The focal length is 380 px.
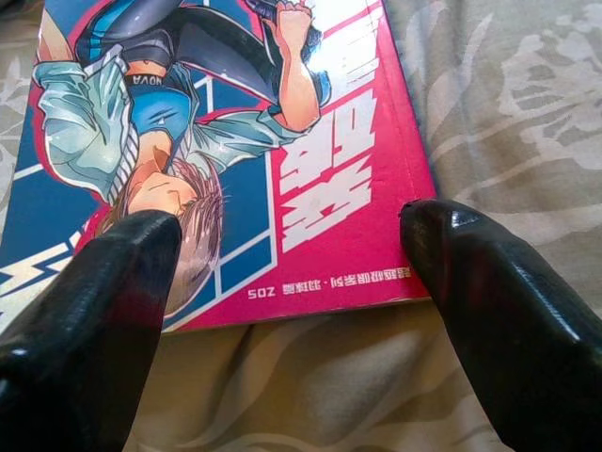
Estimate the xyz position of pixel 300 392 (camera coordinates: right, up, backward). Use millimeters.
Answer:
(1, -49, -108)

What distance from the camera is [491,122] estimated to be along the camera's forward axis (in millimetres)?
110

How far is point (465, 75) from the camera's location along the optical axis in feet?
0.386

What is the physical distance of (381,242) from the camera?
0.355 feet

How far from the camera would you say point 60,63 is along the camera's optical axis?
16.0cm

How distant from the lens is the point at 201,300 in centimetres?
11.4

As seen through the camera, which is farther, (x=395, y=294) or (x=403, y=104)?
(x=403, y=104)

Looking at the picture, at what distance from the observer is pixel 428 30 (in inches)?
5.05

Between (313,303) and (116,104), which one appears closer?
(313,303)

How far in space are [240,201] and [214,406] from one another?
2.49 inches

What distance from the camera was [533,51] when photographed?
4.53 inches

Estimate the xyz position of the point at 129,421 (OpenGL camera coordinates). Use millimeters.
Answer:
(-31, -37, -70)

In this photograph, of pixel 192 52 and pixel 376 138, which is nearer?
pixel 376 138

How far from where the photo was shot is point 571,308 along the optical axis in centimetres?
5.6

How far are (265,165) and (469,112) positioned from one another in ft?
0.216

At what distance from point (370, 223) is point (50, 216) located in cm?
11.1

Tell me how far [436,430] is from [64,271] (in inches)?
3.68

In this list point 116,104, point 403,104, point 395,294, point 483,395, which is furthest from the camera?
point 116,104

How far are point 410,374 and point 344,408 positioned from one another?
0.79 inches

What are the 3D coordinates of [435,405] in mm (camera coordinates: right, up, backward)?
(36, -48, -98)

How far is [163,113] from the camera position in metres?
0.143

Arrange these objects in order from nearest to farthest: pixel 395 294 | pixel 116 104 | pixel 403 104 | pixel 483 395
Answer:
1. pixel 483 395
2. pixel 395 294
3. pixel 403 104
4. pixel 116 104

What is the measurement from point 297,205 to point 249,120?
40 mm
